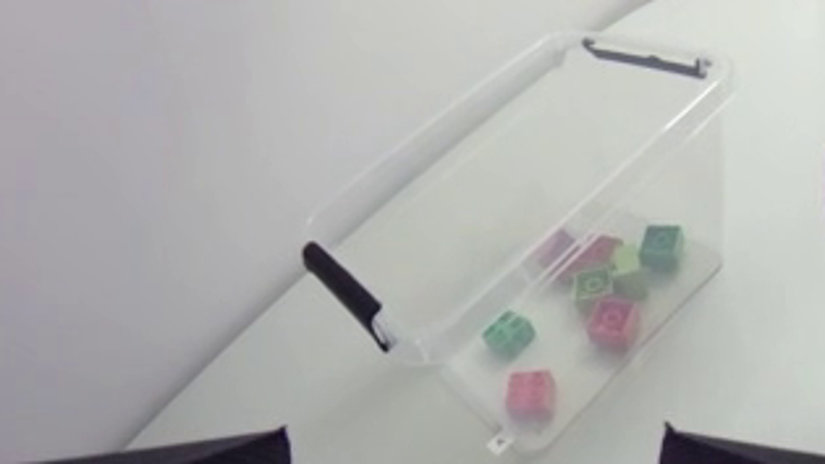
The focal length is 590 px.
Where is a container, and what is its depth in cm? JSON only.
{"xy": [564, 166], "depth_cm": 51.4}
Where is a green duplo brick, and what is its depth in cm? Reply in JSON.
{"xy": [512, 334], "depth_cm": 33.3}
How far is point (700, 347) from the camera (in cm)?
42.0
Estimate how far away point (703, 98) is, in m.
0.325
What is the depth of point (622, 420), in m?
0.408
